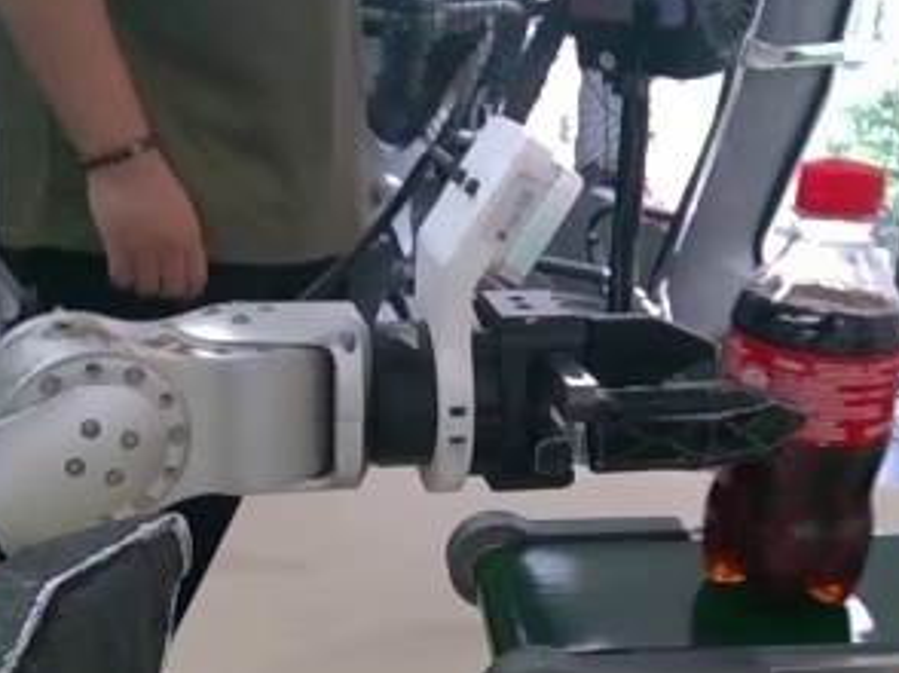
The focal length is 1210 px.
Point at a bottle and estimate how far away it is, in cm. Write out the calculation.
Location: (817, 338)
Endpoints: (770, 604), (847, 161)
Size in the image = sqrt((847 - 770)^2 + (604 - 161)^2) = 450 px
Real size ≈ 15.6 cm
Depth = focal length * real size / size in the image = 1210 * 15.6 / 450 = 41.9 cm
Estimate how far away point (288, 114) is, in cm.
95.1
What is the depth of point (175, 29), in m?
0.92
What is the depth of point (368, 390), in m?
0.38
